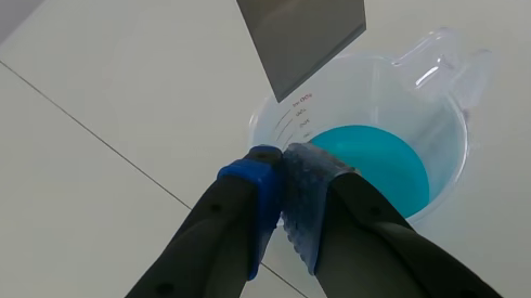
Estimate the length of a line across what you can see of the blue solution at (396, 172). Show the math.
True size ≈ 6.6 cm
Endpoints: (338, 127), (429, 198)
Size in the image = √((429 − 338)² + (198 − 127)²) = 115 px
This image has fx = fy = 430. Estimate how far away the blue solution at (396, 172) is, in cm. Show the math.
Distance from the camera = focal length × true size ÷ size in the image = 430 × 6.6 ÷ 115 = 24.7 cm
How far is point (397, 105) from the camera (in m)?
0.226
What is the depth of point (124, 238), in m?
0.298
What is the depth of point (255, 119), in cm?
20.9
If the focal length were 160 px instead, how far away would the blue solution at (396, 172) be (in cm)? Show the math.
Distance from the camera = focal length × true size ÷ size in the image = 160 × 6.6 ÷ 115 = 9.2 cm
